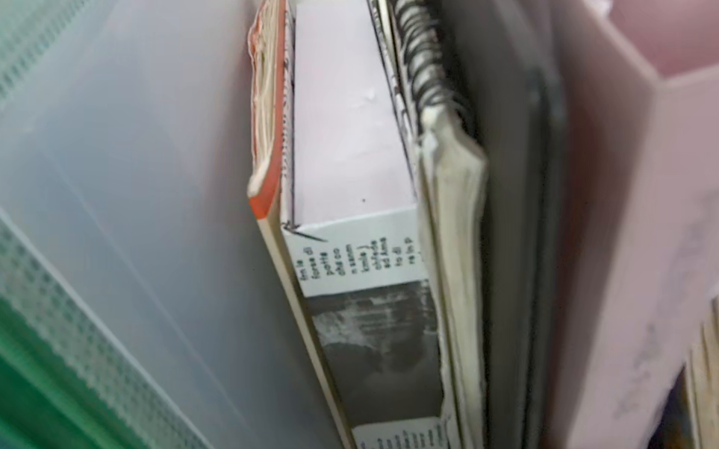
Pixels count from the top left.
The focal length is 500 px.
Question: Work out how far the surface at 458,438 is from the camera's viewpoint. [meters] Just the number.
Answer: 0.166

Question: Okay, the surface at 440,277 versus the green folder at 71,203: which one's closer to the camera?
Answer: green folder at 71,203

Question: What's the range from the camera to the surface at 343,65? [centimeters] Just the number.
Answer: 20.5

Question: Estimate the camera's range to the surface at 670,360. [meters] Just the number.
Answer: 0.093

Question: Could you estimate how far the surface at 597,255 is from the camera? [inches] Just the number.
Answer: 2.9

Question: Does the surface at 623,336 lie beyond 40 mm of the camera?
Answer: Yes

